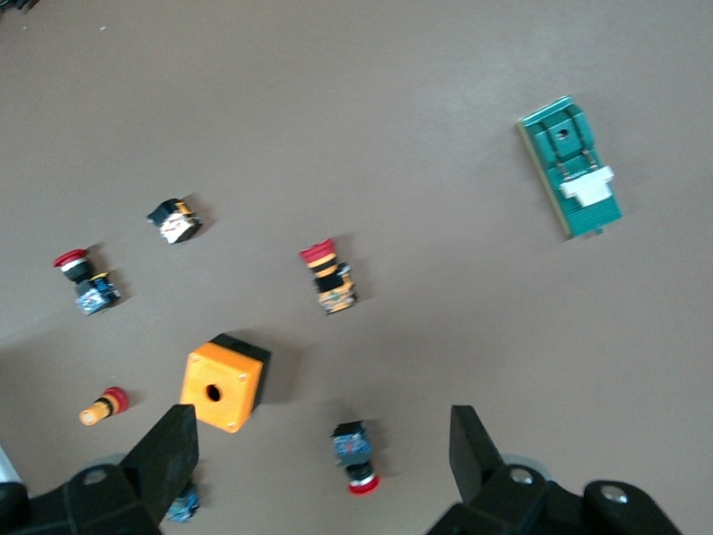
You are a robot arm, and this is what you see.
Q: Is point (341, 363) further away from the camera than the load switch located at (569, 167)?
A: Yes.
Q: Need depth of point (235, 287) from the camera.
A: ~50.9 cm.
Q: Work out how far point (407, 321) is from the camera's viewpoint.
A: ~47.2 cm.
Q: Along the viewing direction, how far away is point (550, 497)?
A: ~10.2 cm.
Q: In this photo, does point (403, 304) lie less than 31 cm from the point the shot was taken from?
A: No.
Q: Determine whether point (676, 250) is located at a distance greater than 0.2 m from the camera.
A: Yes.
